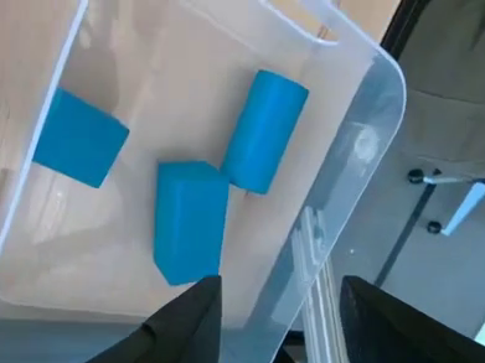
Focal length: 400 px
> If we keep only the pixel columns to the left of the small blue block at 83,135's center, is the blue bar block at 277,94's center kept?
No
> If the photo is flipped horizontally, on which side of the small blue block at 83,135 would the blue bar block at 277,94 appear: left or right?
Left
